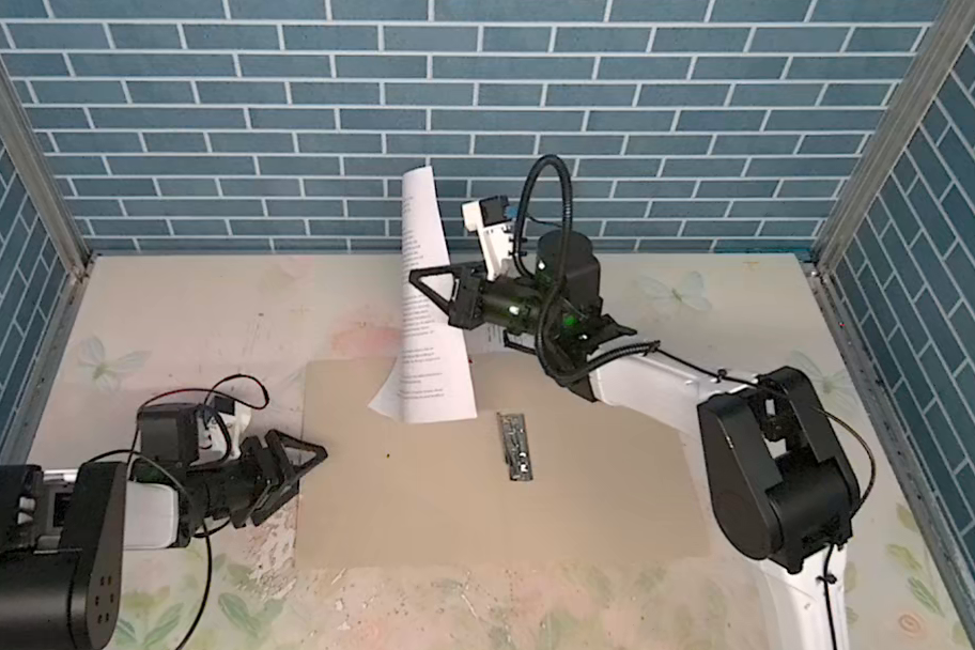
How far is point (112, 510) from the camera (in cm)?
53.5
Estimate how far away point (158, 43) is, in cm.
100.2
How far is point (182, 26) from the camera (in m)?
0.983
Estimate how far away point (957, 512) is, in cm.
98.4
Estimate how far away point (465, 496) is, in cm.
95.4
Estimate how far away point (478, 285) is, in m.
0.852
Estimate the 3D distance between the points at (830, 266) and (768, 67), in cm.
40.4
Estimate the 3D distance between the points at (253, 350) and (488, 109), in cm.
46.9
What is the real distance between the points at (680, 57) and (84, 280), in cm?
93.5
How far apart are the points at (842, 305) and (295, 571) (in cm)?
93.7
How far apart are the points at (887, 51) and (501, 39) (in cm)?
50.2
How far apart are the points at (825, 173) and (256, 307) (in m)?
0.870
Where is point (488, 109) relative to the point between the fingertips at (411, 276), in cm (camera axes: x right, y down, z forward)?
10.3, -23.6, 13.9
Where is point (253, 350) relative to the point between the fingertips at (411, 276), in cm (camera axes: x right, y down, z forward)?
-22.7, 9.3, 18.7
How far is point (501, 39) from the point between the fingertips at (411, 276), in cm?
33.0
